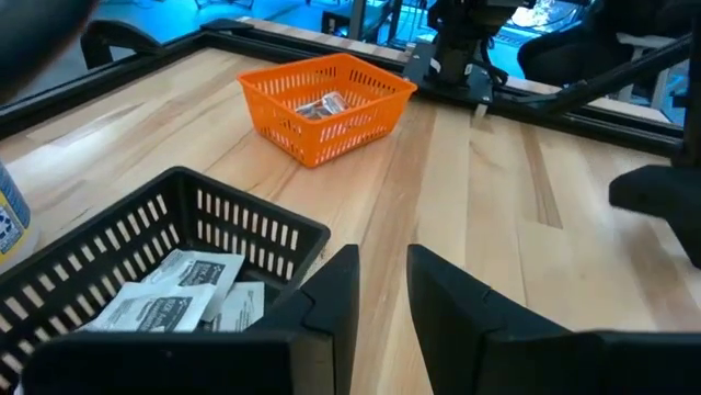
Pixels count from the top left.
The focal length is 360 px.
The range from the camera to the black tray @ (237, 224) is 0.226 metres.
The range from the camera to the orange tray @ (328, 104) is 0.392 metres.
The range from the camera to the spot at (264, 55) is 0.537 metres.
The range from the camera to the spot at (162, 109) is 0.391 metres.
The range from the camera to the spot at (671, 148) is 0.452 metres.
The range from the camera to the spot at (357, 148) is 0.379 metres.
